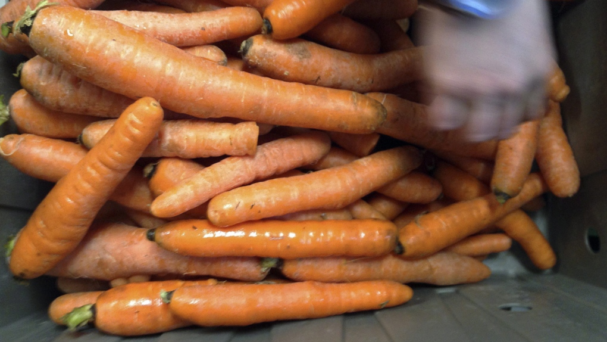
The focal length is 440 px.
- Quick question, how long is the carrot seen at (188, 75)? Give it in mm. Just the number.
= 245
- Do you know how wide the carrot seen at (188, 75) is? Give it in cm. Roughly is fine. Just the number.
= 4
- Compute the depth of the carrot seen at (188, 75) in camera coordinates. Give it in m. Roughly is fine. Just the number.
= 0.30
